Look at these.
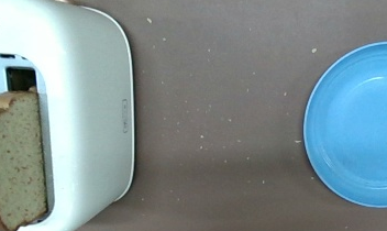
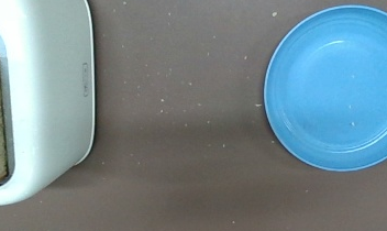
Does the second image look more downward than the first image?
Yes
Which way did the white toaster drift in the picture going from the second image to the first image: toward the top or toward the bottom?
Toward the bottom
